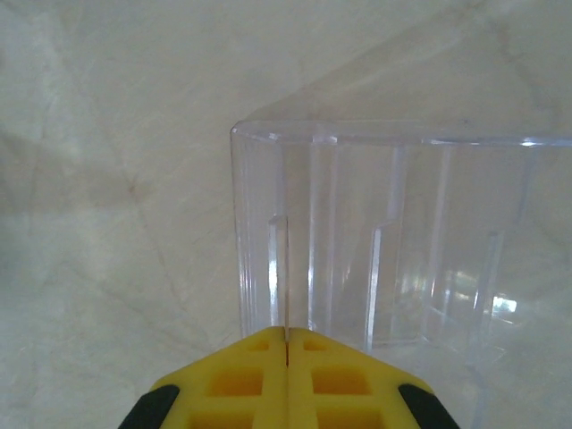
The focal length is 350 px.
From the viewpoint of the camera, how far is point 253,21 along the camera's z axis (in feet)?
0.43

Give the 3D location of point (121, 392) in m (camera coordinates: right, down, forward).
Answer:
(-0.082, 0.091, 0.180)

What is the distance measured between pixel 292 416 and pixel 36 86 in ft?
0.49

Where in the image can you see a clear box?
[384,232]

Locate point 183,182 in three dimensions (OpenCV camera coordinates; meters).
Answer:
(-0.041, -0.014, 0.147)

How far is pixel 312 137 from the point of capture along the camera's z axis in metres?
0.14

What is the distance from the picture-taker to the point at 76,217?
0.15 meters

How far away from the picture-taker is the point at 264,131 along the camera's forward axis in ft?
0.46

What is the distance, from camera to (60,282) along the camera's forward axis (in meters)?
0.16

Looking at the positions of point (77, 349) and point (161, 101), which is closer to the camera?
point (161, 101)

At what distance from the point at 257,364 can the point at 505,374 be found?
0.560ft

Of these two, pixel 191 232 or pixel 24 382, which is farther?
pixel 24 382

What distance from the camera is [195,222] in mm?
153

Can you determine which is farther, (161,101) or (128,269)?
(128,269)

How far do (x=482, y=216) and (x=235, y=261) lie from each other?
0.11m

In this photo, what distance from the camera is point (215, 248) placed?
0.16m

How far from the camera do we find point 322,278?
0.16 metres

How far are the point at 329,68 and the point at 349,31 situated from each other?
1.5 cm
